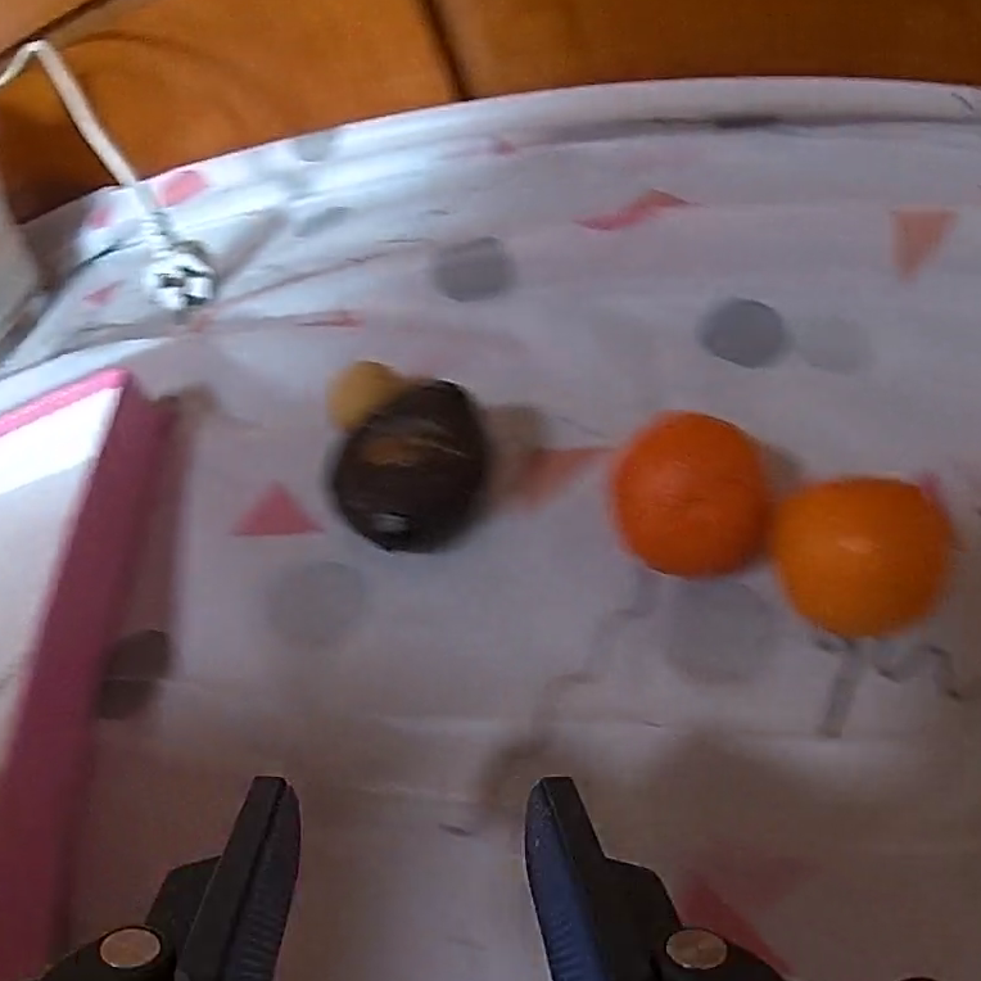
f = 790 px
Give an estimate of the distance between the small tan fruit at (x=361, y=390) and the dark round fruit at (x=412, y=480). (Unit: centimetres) approx 5.0 centimetres
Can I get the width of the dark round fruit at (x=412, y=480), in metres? Best guess: 0.046 metres.
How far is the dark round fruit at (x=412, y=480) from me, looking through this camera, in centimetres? Estimated at 20.1 centimetres.
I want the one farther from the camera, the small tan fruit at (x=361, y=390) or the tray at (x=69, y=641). the small tan fruit
